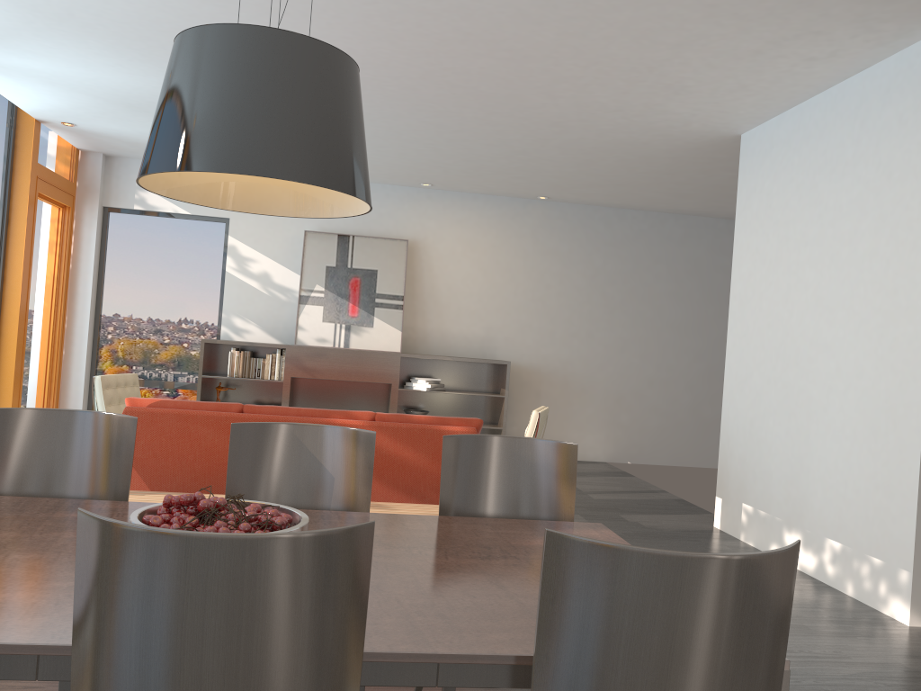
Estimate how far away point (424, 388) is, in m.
9.054
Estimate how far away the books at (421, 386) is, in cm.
907.4
